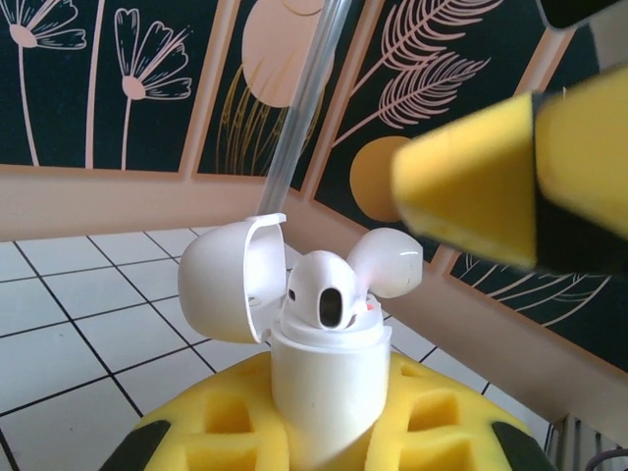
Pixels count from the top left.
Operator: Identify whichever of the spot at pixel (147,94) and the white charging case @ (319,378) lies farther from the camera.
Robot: The spot at pixel (147,94).
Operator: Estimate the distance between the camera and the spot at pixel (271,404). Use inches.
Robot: 2.6 inches.
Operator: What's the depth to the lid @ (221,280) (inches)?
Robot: 3.0 inches.
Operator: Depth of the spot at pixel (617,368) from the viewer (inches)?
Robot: 23.8 inches.
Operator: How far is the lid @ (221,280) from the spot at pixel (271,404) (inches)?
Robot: 1.0 inches.
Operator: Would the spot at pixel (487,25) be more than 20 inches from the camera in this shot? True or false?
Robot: True.
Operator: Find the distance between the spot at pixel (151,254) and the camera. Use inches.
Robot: 25.7 inches.
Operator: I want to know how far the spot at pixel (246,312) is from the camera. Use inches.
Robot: 3.0 inches.
